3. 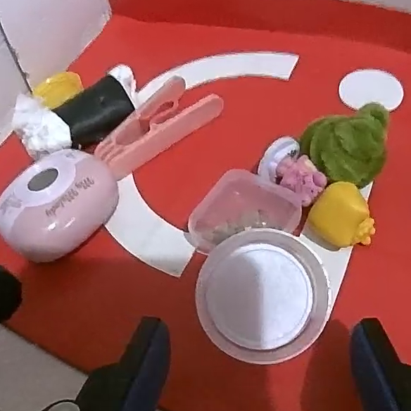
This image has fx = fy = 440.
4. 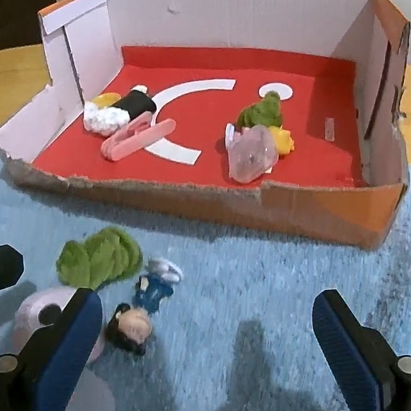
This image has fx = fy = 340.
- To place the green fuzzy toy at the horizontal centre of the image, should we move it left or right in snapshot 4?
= right
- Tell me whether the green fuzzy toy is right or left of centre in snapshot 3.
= right
